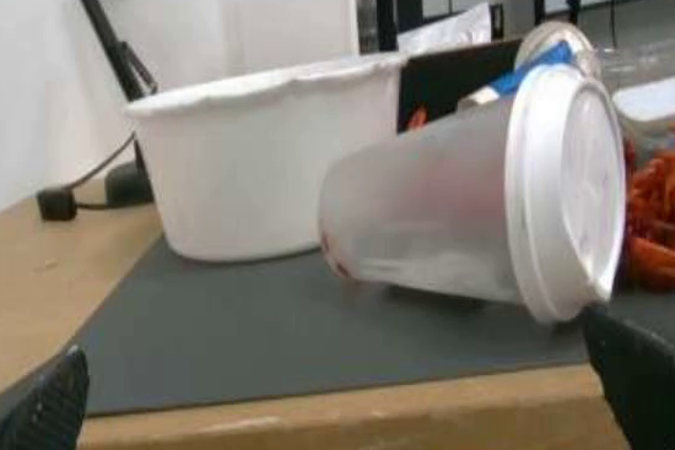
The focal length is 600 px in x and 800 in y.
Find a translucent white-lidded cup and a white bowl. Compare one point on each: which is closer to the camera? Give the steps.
Translucent white-lidded cup: pixel (496, 202), depth ≈ 25.3 cm
White bowl: pixel (242, 150), depth ≈ 39.4 cm
Compare the depths: 25.3 < 39.4
Answer: translucent white-lidded cup
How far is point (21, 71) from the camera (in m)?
0.872
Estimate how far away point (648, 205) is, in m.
0.294
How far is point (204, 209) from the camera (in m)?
0.423
